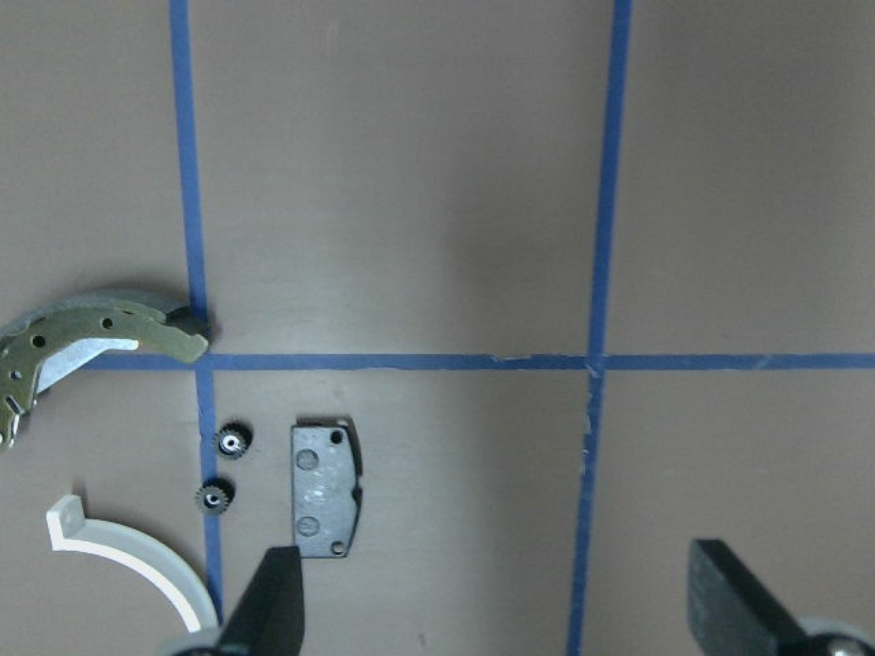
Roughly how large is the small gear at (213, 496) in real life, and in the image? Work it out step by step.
Physical span ≈ 2.2 cm
Opposite edges: (196, 496), (233, 496)
Span in pixels = 233 − 196 = 37 px
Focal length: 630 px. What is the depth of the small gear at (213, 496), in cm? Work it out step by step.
Distance from the camera = focal length × physical span / span in pixels = 630 × 2.2 / 37 = 37.5 cm
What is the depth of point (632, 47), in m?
0.365
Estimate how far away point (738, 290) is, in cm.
39.6
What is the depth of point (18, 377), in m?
0.379
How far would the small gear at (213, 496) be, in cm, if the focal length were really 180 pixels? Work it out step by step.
Distance from the camera = focal length × physical span / span in pixels = 180 × 2.2 / 37 = 10.7 cm
